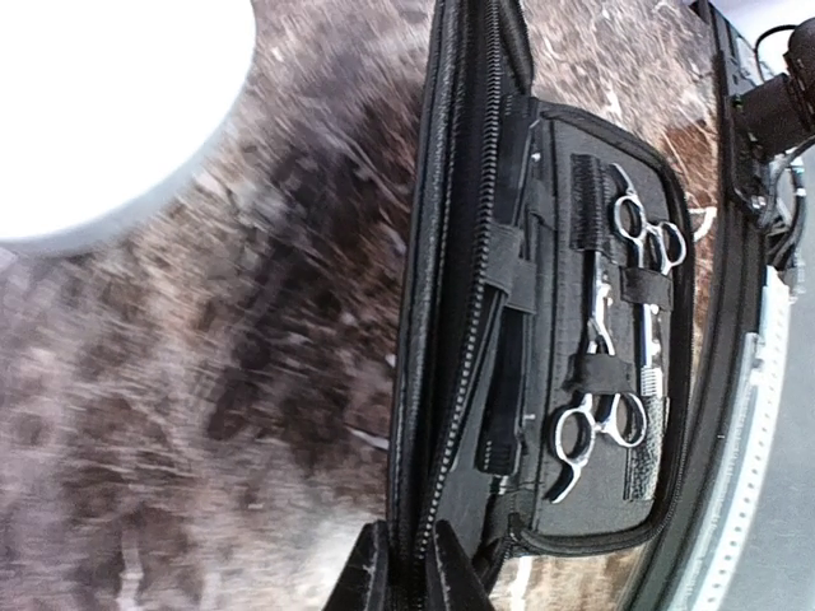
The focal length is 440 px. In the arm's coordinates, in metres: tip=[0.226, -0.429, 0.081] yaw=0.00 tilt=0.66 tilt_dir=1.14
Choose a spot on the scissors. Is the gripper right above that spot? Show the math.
Scissors: pixel (590, 427)
Going straight down, the gripper lands at: (407, 538)
Error right in the picture ≈ 0.098 m
Error up in the picture ≈ 0.015 m
Picture right, in the arm's axes = (cos(yaw), sin(yaw)) = (cos(0.00), sin(0.00)) = (1.000, 0.000)
Picture up, in the arm's axes = (-sin(yaw), cos(yaw)) = (0.000, 1.000)
Move = error right × picture right + error up × picture up = 0.098 × (1.000, 0.000) + 0.015 × (0.000, 1.000) = (0.098, 0.015) m
Target = tip + move = (0.226, -0.429) + (0.098, 0.015) = (0.324, -0.414) m
Distance to move = √(0.098² + 0.015²) = 0.099 m
Lined up (within 0.02 m)? 0.099 ≥ 0.02, so no
